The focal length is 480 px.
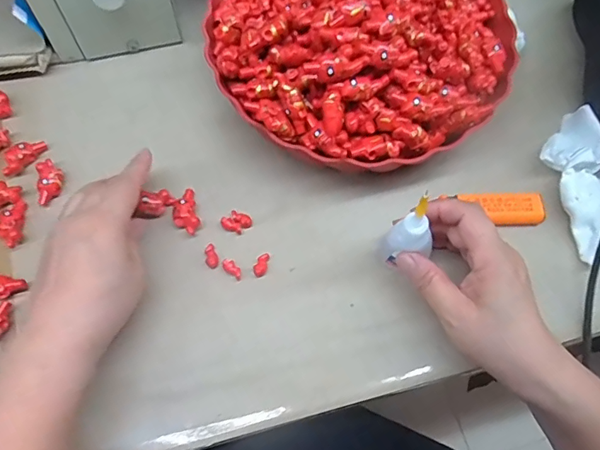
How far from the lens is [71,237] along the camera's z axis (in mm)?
300

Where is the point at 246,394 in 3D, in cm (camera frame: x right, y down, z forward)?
(-3.7, 11.9, 32.1)

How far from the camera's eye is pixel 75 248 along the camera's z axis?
11.61 inches

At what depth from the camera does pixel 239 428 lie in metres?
0.31

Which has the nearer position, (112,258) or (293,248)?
(112,258)

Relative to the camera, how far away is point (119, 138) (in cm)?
41.2

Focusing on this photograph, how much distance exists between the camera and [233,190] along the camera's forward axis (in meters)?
0.38

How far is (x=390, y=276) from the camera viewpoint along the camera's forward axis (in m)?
0.35

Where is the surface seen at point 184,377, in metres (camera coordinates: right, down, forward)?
(-0.080, 0.106, 0.321)

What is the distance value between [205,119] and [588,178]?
12.19 inches

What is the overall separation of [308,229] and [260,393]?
12.7 centimetres

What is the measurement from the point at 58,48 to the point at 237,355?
0.31 m

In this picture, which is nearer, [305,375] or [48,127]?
[305,375]

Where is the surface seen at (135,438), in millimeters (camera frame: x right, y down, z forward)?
(-108, 142, 303)

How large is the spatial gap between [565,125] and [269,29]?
10.34 inches

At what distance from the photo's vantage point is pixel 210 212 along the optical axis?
1.234 feet

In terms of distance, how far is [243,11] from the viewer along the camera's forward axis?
38.4cm

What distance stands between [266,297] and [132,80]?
0.767ft

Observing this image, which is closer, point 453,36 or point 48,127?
point 453,36

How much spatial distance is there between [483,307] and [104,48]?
0.38m

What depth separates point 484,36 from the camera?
37.4cm

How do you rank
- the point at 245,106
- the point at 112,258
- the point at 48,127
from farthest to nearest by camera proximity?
the point at 48,127 → the point at 245,106 → the point at 112,258

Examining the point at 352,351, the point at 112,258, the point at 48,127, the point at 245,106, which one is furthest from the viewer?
the point at 48,127
